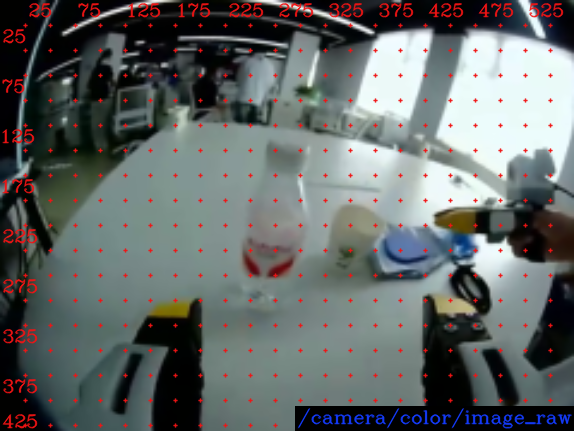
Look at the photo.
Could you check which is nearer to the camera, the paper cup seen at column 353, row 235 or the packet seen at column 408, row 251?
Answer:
the paper cup
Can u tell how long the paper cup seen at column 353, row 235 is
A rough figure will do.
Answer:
9 centimeters
